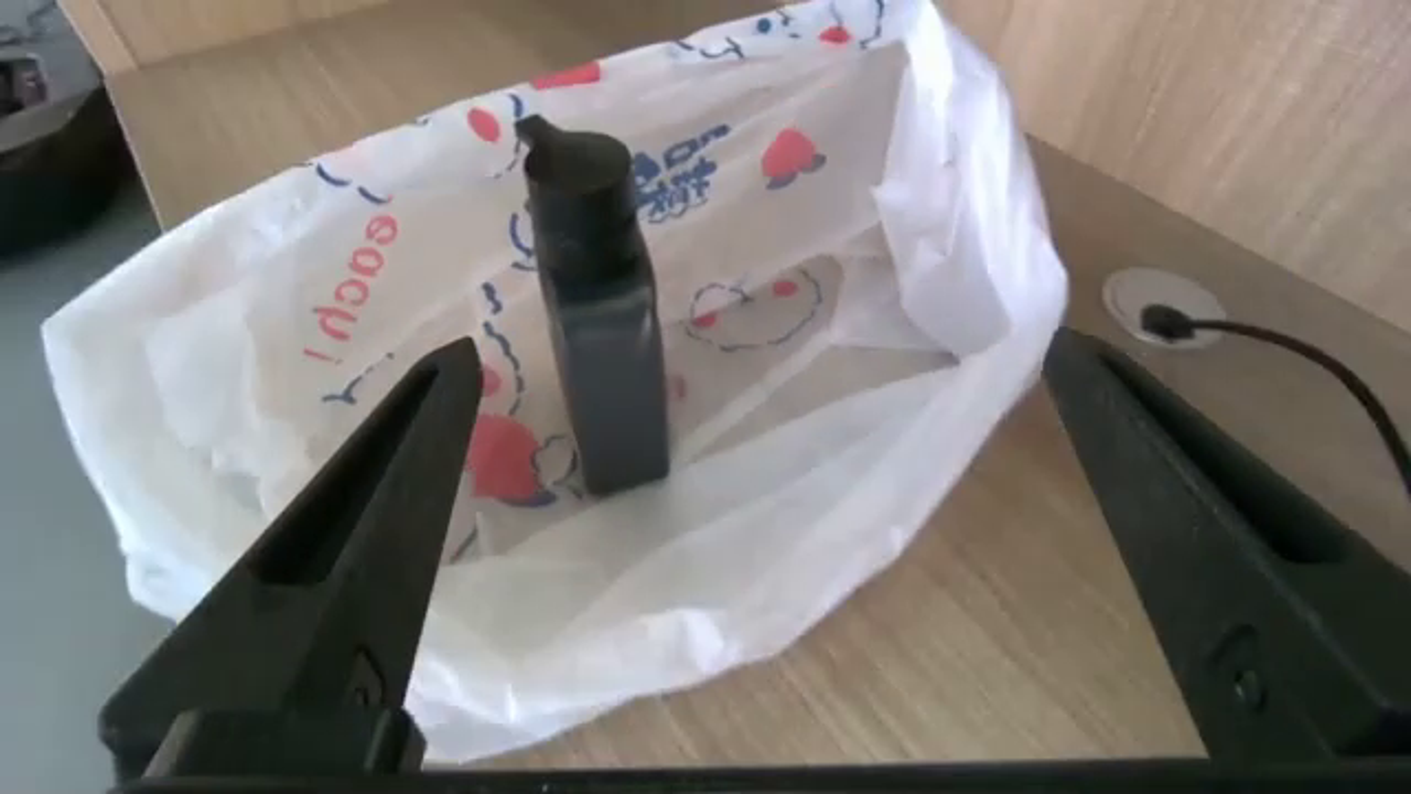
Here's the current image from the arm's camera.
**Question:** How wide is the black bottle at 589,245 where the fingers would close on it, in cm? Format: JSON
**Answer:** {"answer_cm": 3.4}

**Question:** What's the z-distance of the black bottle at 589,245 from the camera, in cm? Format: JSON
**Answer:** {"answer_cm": 22.0}

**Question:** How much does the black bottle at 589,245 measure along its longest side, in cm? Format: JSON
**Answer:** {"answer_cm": 13.3}

